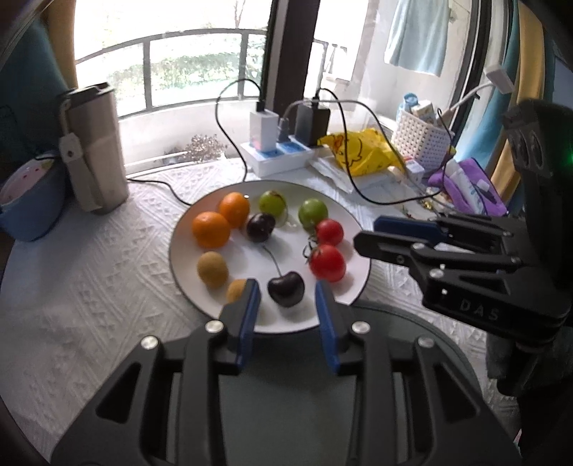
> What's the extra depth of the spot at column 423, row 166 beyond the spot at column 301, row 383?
22.4 cm
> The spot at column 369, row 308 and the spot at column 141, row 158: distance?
182.7 cm
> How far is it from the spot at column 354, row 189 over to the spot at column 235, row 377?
25.9 cm
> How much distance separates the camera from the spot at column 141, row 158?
139.4 cm
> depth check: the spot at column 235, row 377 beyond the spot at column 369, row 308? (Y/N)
N
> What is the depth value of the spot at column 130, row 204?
23.7 cm
